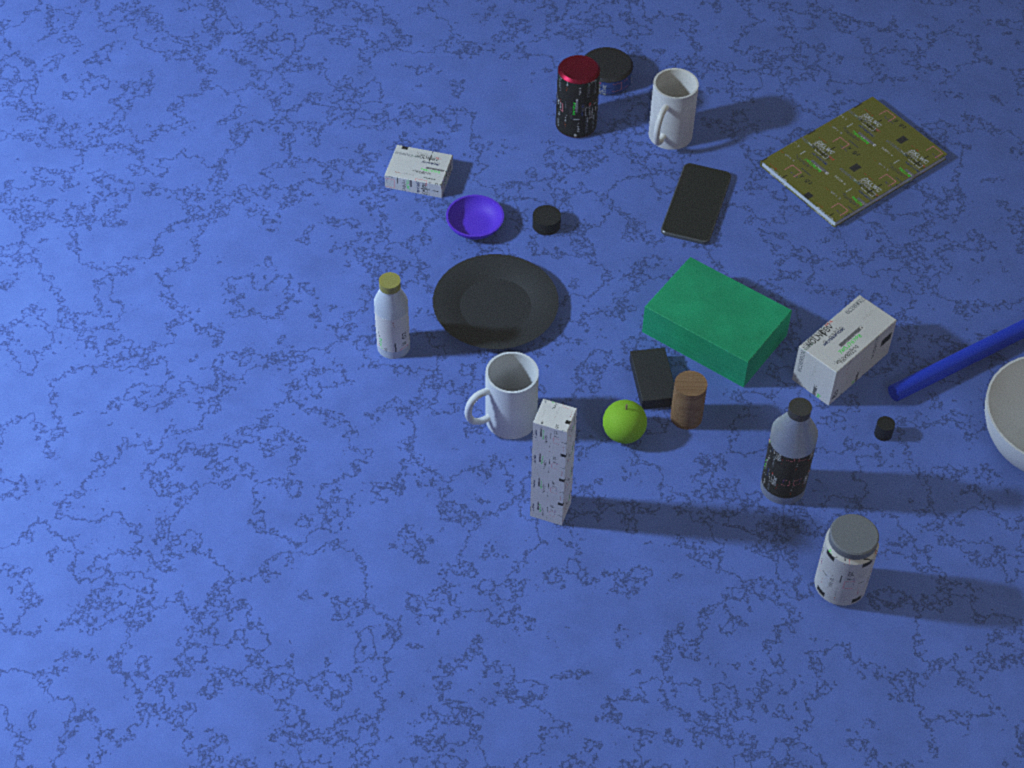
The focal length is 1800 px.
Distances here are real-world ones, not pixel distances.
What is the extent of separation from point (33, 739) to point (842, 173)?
1469 millimetres

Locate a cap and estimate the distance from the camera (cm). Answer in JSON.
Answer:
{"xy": [884, 428], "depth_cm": 248.3}

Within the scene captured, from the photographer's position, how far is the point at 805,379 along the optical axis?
8.340ft

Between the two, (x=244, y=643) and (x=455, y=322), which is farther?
(x=455, y=322)

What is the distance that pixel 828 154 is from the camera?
9.303 feet

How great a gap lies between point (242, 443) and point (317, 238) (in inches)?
15.52

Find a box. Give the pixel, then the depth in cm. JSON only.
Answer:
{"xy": [419, 171], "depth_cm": 277.8}

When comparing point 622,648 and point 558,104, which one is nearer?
point 622,648

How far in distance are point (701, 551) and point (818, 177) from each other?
2.369 feet

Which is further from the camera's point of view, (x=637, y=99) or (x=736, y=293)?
(x=637, y=99)

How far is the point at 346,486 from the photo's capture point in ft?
8.01

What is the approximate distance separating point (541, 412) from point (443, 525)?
24.5 cm

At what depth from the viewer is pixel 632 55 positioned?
299.3 cm

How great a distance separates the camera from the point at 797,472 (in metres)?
2.38

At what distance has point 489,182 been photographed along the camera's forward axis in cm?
280.5

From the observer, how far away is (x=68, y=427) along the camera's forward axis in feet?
8.20

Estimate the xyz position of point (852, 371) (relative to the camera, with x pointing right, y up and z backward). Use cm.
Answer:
(47.7, 1.8, -252.8)

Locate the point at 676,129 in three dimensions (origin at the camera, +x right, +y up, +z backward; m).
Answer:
(0.257, 0.398, -2.821)

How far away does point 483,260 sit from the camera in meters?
2.68
